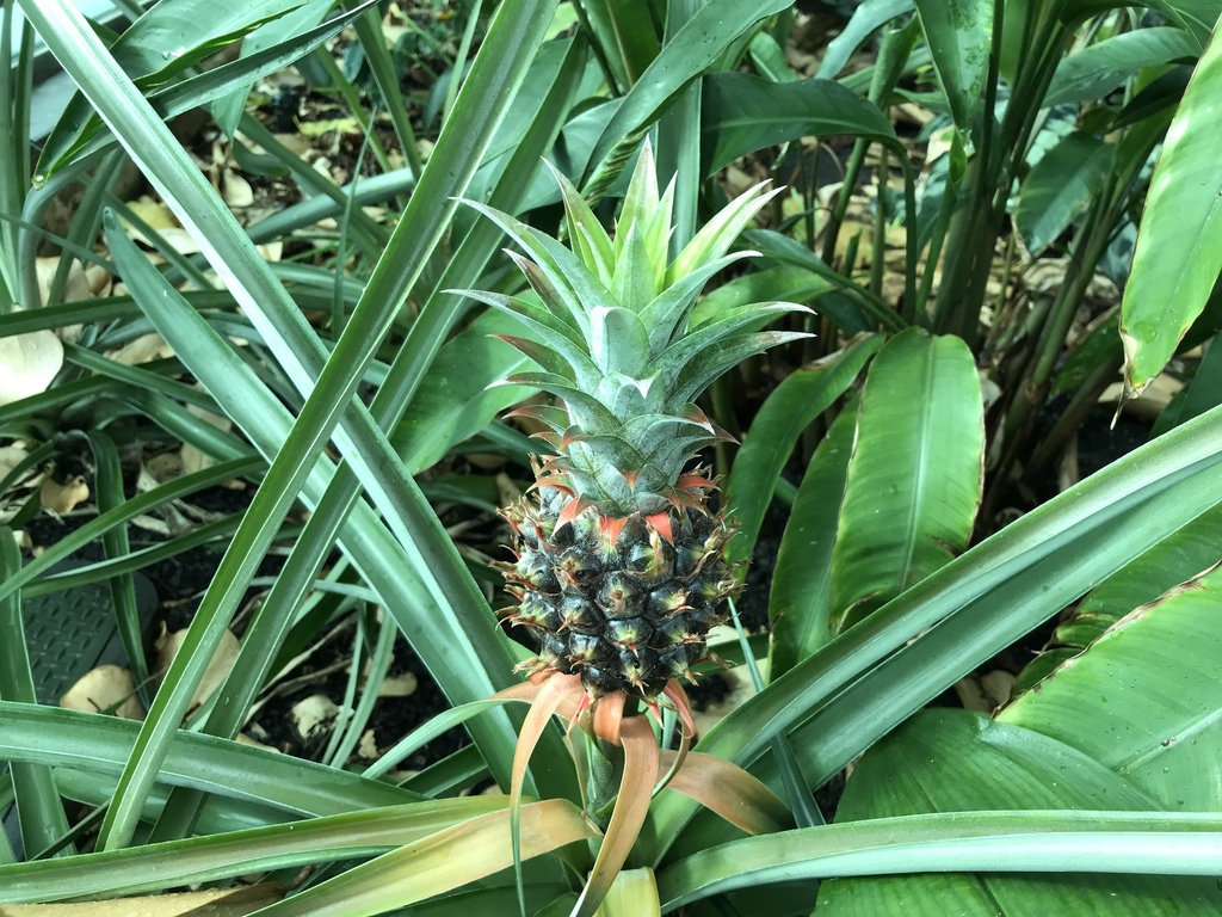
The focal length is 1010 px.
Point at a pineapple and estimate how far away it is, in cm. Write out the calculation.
Position in the image: (623, 441)
Opposite edges: (613, 690), (648, 147)
Size in pixels = √((648 - 613)² + (690 - 147)²) = 544 px
Real size ≈ 23.1 cm
Depth = focal length × real size / size in pixels = 1010 × 23.1 / 544 = 42.9 cm
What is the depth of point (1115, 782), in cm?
42.3
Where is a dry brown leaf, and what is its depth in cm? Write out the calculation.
Position in the image: (105, 694)
Opposite edges: (67, 690), (139, 697)
Size in pixels = √((139 - 67)² + (697 - 690)²) = 72 px
Real size ≈ 4.9 cm
Depth = focal length × real size / size in pixels = 1010 × 4.9 / 72 = 68.7 cm
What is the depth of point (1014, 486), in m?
0.857
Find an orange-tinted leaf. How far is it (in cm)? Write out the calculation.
Position in the image: (729, 794)
Opposite edges: (662, 756), (792, 826)
Size in pixels = √((792 - 662)² + (826 - 756)²) = 148 px
Real size ≈ 6.9 cm
Depth = focal length × real size / size in pixels = 1010 × 6.9 / 148 = 47.1 cm
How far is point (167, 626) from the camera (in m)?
0.780
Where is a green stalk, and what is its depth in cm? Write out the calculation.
Position in the image: (878, 98)
Opposite edges: (825, 262), (913, 17)
Size in pixels = √((913 - 825)² + (262 - 17)²) = 260 px
Real size ≈ 19.7 cm
Depth = focal length × real size / size in pixels = 1010 × 19.7 / 260 = 76.5 cm
